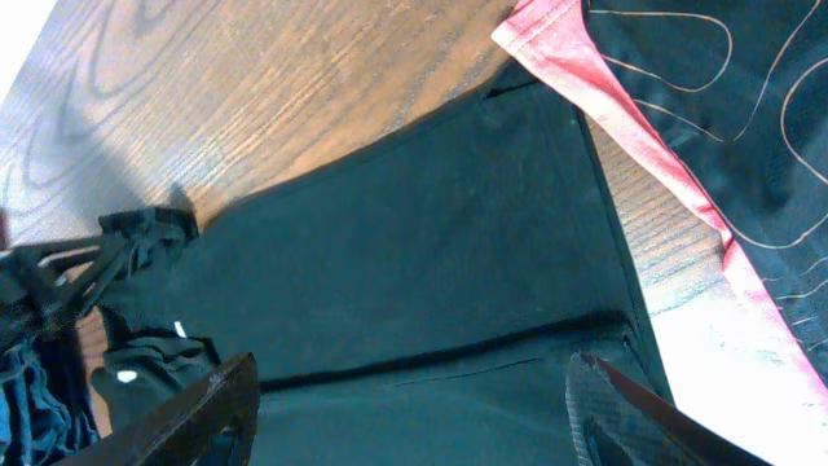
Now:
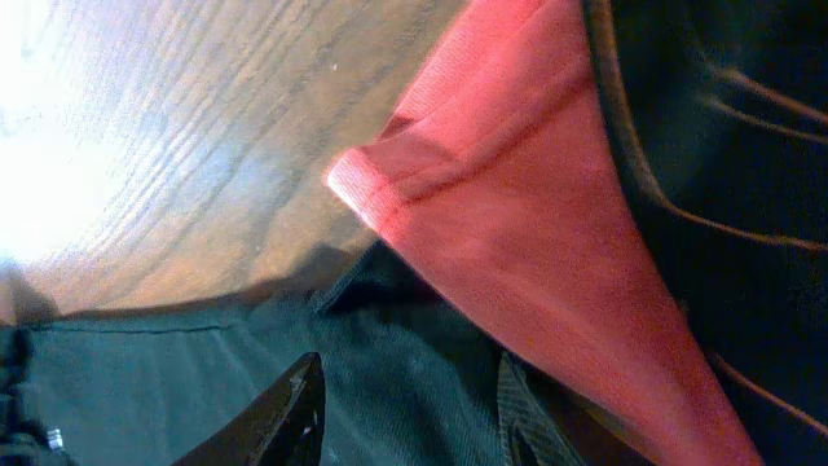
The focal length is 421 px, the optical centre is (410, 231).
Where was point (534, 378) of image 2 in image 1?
on the gripper
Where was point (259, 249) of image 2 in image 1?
[414, 100]
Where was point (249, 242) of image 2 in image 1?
[405, 99]
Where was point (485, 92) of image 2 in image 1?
out of view
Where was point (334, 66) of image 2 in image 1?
out of view
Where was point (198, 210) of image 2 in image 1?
[359, 92]
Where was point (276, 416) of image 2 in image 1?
on the gripper
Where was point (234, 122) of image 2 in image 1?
[391, 34]
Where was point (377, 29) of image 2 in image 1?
out of view
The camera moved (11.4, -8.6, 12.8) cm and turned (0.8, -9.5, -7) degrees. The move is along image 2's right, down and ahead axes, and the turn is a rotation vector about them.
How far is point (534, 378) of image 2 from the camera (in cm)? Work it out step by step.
Match in image 1: it moves with the camera, so can't triangulate
Depth by eye ≈ 8.1 cm
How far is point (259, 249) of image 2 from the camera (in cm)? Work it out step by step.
Match in image 1: (414, 100)
Lens distortion: small
With the camera's turn undone = (414, 100) rotated by (-0.8, 9.5, 7) degrees = (500, 110)
Shift in x = 500 - 259 = 241 px
Pixels from centre = 500 - 410 = 90 px
Depth = (focal length * move right - pixels from centre * move ahead) / shift = (421 * 11.4 - 90 * 12.8) / 241 = (4799.4 - 1152) / 241 = 3647.4 / 241 = 15.1 cm
